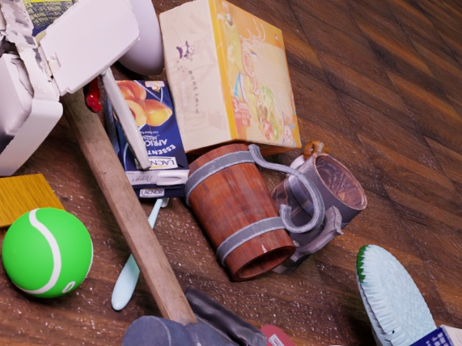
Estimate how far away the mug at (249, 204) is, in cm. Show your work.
Endpoints: (223, 145), (286, 258)
Actual size ≈ 12.4 cm
Size in the image = √((286 - 223)² + (258 - 145)²) = 129 px
Focal length ≈ 740 px
Distance = focal length × actual size / size in the image = 740 × 12.4 / 129 = 71.1 cm
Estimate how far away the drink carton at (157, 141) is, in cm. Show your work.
Endpoints: (129, 79), (161, 197)
Actual size ≈ 11.8 cm
Size in the image = √((161 - 129)² + (197 - 79)²) = 122 px
Distance = focal length × actual size / size in the image = 740 × 11.8 / 122 = 71.6 cm
